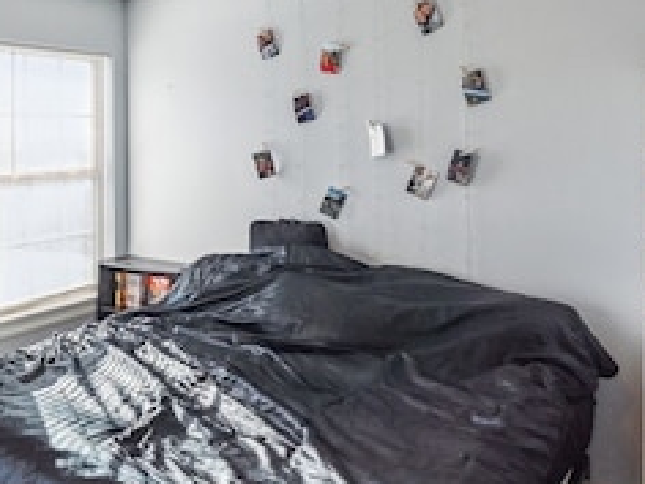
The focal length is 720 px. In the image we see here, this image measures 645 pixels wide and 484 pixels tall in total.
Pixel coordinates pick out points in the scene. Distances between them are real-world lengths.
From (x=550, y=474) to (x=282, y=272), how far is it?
1424 millimetres

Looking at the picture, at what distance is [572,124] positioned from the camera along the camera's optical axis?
3.14 metres

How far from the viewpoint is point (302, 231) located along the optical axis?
3633 millimetres

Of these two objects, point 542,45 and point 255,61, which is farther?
point 255,61

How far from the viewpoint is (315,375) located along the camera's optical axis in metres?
2.79

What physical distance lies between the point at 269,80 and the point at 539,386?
1963 millimetres

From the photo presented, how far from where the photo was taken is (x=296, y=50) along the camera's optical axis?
3654 mm

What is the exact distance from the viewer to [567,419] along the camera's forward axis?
2.56 metres

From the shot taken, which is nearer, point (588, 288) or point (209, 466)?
point (209, 466)

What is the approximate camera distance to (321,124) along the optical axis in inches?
144

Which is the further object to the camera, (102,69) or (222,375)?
(102,69)

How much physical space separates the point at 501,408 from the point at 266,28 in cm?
219

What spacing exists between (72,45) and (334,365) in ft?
7.60

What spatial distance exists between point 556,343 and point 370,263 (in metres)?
0.98

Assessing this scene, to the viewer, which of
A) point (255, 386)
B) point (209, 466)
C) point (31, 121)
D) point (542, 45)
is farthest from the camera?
point (31, 121)

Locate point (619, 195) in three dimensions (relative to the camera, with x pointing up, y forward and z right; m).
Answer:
(0.21, 3.11, 1.14)

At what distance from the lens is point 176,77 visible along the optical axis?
4.03 metres

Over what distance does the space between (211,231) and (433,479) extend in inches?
90.7

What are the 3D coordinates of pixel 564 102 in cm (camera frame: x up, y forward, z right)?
(60, 314, 97)

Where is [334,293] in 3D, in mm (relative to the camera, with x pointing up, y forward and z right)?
(-196, 3111, 22)

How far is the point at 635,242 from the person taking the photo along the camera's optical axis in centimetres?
311

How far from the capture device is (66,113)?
399 centimetres

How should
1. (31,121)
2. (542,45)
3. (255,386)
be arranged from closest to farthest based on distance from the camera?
(255,386) < (542,45) < (31,121)
